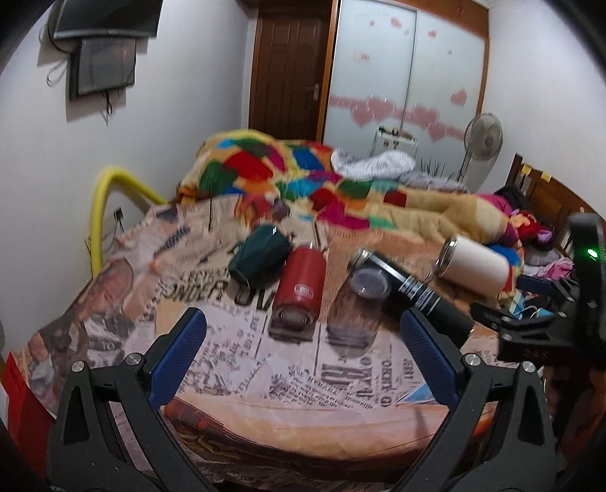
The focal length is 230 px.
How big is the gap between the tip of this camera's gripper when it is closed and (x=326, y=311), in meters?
0.201

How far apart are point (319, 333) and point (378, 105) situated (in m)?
2.129

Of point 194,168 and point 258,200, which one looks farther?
point 194,168

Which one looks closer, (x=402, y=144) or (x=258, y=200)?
(x=258, y=200)

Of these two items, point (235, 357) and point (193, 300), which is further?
point (193, 300)

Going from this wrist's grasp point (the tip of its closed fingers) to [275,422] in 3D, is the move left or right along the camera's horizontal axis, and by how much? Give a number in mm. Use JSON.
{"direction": "left", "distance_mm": 30}

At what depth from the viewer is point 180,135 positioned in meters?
1.475

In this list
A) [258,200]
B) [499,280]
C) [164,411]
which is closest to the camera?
[164,411]

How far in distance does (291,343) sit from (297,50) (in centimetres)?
290.3

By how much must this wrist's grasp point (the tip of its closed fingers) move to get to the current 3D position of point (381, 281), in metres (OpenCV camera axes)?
(0.093, 0.009, 0.131)

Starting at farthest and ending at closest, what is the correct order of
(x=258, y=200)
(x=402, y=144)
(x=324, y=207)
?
(x=402, y=144)
(x=324, y=207)
(x=258, y=200)

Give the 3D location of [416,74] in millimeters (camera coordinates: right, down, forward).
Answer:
(1023, -1543, 1506)

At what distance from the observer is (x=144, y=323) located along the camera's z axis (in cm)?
30.4

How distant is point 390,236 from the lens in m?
0.593

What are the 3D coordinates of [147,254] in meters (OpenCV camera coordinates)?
(-0.344, 0.023, 0.430)

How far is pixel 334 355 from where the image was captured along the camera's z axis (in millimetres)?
267

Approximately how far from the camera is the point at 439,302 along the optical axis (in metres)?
0.262

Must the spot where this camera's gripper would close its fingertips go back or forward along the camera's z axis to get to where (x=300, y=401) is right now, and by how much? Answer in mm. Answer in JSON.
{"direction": "forward", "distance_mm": 87}

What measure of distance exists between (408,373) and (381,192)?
2.267 feet

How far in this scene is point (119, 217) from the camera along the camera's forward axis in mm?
1033

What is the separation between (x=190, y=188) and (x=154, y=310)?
56.7 centimetres

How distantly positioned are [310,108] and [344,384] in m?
2.779

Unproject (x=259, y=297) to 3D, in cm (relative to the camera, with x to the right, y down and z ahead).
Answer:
(-6.5, 7.9, 33.4)

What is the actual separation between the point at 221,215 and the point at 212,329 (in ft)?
1.391

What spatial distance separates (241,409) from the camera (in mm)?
203

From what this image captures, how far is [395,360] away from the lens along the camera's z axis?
26.1 cm

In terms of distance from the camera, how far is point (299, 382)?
0.773 ft
